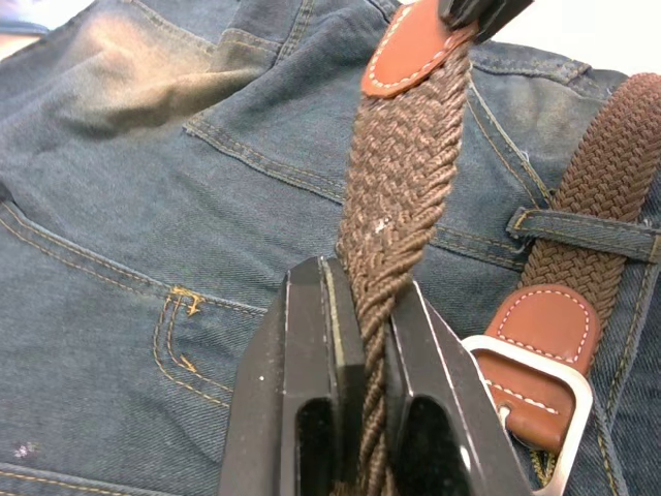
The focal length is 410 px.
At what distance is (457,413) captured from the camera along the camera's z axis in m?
0.056

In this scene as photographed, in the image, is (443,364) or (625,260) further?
(625,260)

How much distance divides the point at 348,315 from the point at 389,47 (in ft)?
0.232

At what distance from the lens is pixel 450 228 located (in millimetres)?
187

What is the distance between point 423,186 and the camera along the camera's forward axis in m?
0.071

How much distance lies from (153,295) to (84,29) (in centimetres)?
29.8

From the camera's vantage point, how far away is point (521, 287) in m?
0.152

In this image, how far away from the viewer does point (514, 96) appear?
22.6cm

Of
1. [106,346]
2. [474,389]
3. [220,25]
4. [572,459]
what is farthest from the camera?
[220,25]

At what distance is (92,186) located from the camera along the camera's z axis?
23.5cm

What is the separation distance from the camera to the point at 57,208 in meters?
0.228

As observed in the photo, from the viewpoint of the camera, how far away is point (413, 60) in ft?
0.298

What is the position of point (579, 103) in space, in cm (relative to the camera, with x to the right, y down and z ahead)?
(13.4, -7.7, 21.3)

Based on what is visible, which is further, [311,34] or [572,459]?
[311,34]

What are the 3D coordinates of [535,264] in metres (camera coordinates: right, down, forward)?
(0.080, 0.006, 0.155)

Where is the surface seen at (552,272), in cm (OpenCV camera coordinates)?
(8.3, 0.9, 15.0)

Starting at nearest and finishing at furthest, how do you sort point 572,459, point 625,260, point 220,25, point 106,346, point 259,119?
point 572,459 < point 625,260 < point 106,346 < point 259,119 < point 220,25

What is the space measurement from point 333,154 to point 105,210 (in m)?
0.130

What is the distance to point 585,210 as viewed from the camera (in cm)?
15.8

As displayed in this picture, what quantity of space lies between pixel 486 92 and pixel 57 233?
0.253 meters

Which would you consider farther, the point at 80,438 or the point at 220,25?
the point at 220,25

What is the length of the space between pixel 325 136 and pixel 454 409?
204mm

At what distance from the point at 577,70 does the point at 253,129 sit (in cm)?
18.9
